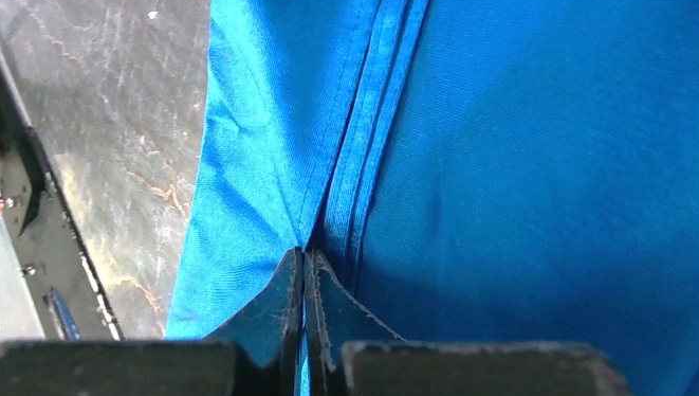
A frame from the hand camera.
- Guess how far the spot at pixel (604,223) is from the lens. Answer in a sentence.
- The spot at pixel (604,223) sits about 10.1 cm away.
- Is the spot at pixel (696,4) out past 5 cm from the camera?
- yes
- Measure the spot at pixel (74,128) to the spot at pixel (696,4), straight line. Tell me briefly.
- Estimated: 29.5 cm.
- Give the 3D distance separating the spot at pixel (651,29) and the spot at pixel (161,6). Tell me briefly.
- Around 18.3 cm.
